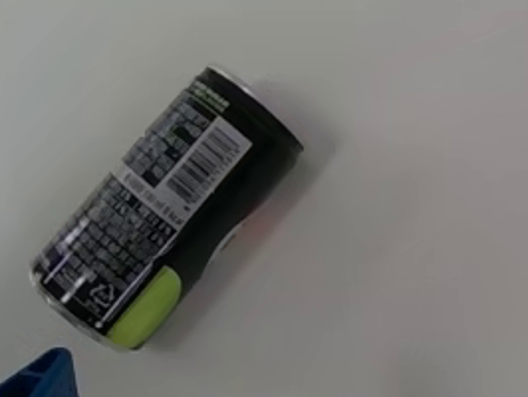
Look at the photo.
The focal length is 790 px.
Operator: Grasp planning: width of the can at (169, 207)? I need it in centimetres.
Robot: 4.9 cm
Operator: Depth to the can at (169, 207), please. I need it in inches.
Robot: 11.0 in
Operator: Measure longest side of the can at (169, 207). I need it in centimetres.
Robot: 10.2 cm
